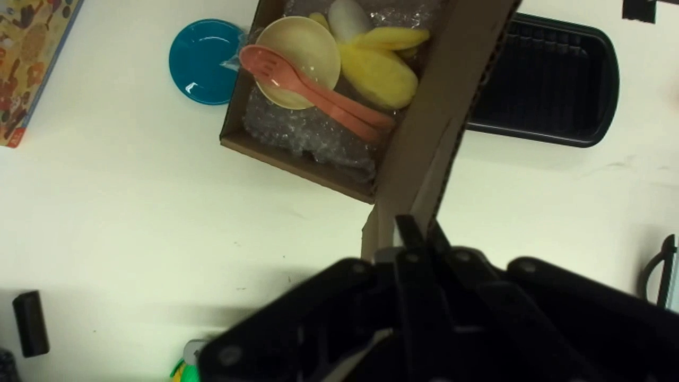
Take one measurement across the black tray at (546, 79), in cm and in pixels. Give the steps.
Physical size ≈ 15.3 cm
Opposite edges: (537, 140), (560, 21)
Size in pixels = √((560 - 537)² + (140 - 21)²) = 121 px
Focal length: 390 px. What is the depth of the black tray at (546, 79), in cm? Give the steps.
Distance = focal length × physical size / size in pixels = 390 × 15.3 / 121 = 49.3 cm
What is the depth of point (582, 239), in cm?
50.6
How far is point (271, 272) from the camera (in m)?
0.47
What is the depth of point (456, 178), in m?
0.49
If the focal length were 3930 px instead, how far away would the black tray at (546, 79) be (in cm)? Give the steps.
Distance = focal length × physical size / size in pixels = 3930 × 15.3 / 121 = 496.9 cm
